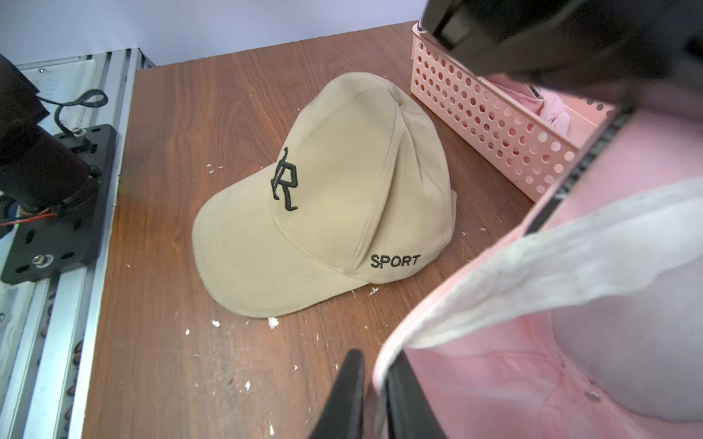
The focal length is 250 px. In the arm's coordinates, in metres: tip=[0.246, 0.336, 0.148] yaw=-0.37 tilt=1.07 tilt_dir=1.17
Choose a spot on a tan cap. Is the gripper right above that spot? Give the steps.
Tan cap: pixel (323, 197)
Where the gripper would land: (364, 360)
Gap right in the image ≈ -0.032 m
Gap up in the image ≈ 0.124 m
Image right, in the arm's axes = (cos(yaw), sin(yaw)) = (cos(-0.37), sin(-0.37)) = (0.932, -0.362)
Image up, in the arm's axes = (-sin(yaw), cos(yaw)) = (0.362, 0.932)
Move = gap right × image right + gap up × image up = -0.032 × (0.932, -0.362) + 0.124 × (0.362, 0.932) = (0.015, 0.127) m
Target = tip + move = (0.246, 0.336) + (0.015, 0.127) = (0.261, 0.463) m
Distance to move = √(0.015² + 0.127²) = 0.128 m
Lined up (within 0.02 m)? 0.128 ≥ 0.02, so no
